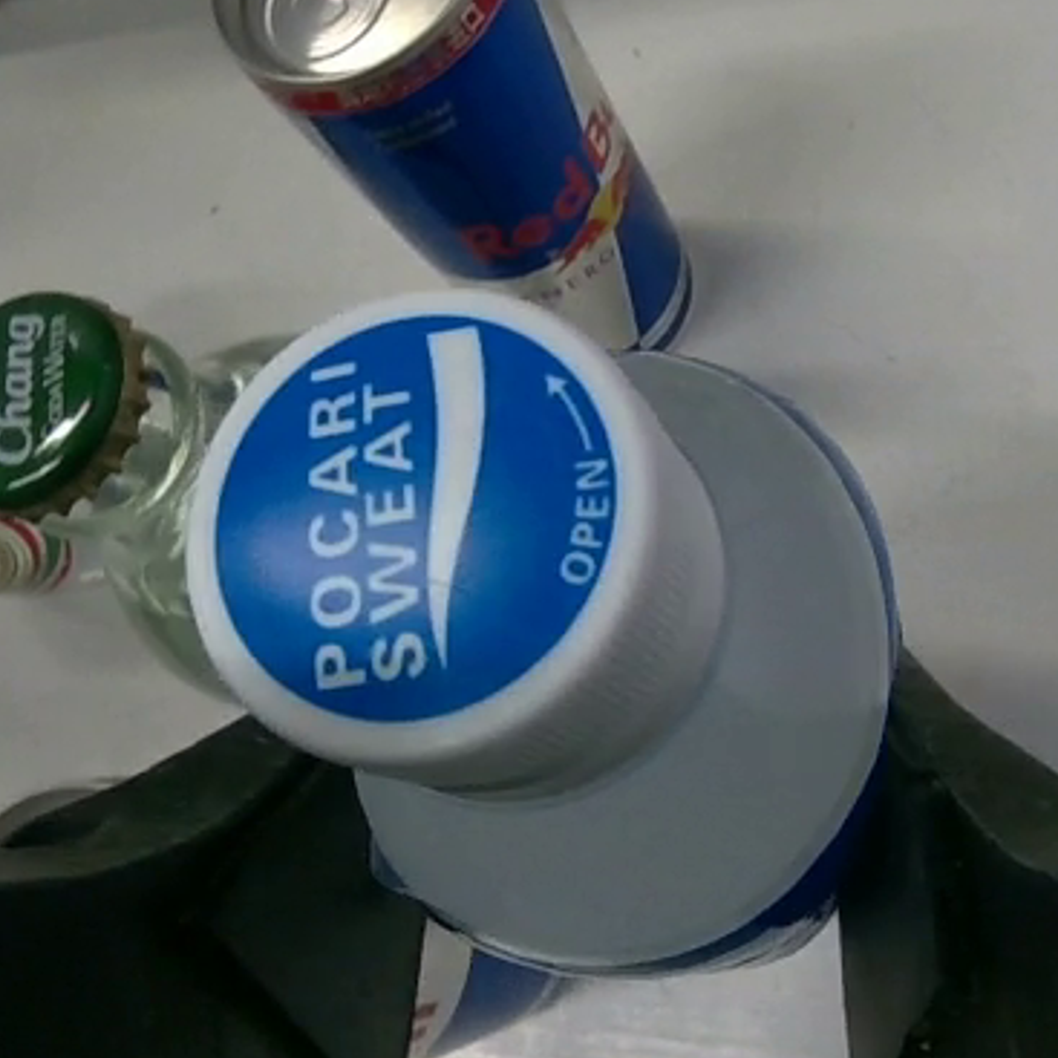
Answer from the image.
- the blue-and-white cap at 456,540 distance to camera: 6.8 cm
- width across the blue-and-white cap at 456,540: 3.7 cm
